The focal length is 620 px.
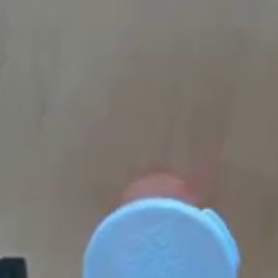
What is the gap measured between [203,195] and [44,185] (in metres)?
0.042

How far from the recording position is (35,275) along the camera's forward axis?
16.5 cm

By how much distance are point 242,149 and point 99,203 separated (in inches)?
1.56

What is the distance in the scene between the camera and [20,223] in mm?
164

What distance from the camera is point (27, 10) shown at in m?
0.159

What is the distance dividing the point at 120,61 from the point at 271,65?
1.50 inches

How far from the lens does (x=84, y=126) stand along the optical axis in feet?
0.530

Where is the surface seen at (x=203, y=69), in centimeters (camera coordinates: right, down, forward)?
(1.6, -1.7, 16.0)

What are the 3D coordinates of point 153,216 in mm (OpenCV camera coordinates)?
(2, 13, 100)

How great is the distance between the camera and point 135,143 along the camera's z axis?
0.530ft

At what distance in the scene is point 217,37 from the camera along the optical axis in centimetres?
15.9

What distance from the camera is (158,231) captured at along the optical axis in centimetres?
10.0

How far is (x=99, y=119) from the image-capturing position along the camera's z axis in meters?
0.161

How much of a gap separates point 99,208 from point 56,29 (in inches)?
1.88

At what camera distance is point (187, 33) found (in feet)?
0.523

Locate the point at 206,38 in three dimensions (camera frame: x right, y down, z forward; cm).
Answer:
(1.7, -2.5, 15.9)
